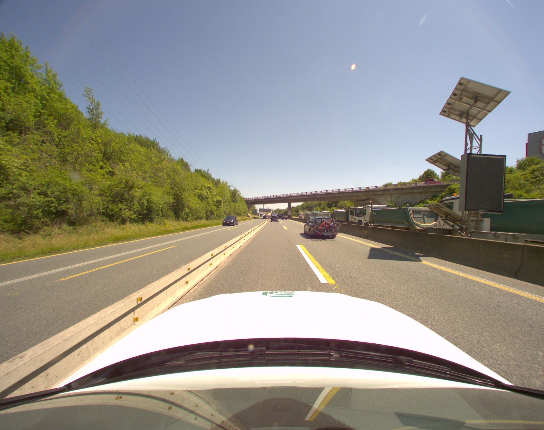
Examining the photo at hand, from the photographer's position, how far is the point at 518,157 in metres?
46.1

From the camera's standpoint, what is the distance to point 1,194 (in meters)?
10.1

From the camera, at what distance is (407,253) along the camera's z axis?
789cm

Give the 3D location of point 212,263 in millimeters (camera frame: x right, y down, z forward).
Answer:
(-1795, 1381, 5731)

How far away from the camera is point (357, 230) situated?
48.8 ft

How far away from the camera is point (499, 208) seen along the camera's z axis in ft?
23.8

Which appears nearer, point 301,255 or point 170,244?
point 301,255

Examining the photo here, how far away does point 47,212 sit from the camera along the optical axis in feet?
40.4

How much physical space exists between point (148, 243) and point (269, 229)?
39.9ft

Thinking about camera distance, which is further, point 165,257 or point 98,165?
point 98,165

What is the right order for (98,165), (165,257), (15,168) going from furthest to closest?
(98,165) → (15,168) → (165,257)

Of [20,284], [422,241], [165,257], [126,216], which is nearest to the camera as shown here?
[20,284]

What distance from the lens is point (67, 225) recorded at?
13.1 m

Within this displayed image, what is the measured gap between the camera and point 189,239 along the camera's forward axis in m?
13.5

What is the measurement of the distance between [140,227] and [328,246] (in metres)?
17.0

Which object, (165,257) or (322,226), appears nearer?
(165,257)

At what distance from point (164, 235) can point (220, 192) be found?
4073cm

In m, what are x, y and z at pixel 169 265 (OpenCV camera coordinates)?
(-3.30, 1.58, 6.30)

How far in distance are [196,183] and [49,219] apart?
98.9 feet

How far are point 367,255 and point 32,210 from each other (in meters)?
16.5

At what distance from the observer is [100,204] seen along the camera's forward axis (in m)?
15.8

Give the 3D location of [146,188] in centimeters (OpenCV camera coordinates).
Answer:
(-1283, -250, 2019)

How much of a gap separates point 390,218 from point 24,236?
23.6 metres
